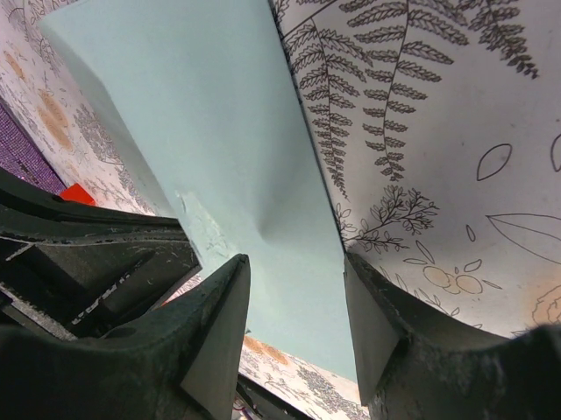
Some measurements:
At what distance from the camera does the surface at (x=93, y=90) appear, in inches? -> About 8.3 in from the camera.
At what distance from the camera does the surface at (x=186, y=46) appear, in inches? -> About 5.2 in from the camera.
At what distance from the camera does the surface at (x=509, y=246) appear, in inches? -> About 3.8 in from the camera.
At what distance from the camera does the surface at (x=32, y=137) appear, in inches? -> About 15.3 in from the camera.
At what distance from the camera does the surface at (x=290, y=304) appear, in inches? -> About 8.3 in from the camera.
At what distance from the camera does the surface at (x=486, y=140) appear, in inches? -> About 3.3 in from the camera.
